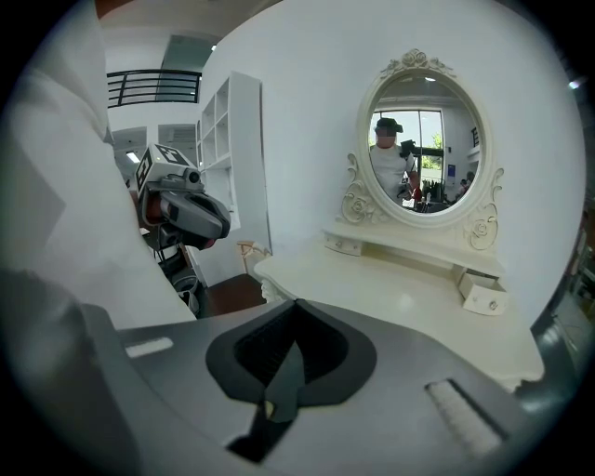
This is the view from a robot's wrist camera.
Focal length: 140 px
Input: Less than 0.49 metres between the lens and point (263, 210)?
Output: no
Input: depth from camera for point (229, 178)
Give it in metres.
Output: 1.347 metres
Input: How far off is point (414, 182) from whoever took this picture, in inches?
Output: 17.6 inches
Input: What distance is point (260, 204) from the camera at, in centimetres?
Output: 105.7 centimetres
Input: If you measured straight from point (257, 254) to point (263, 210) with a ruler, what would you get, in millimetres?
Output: 371 millimetres
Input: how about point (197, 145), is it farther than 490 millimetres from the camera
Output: yes
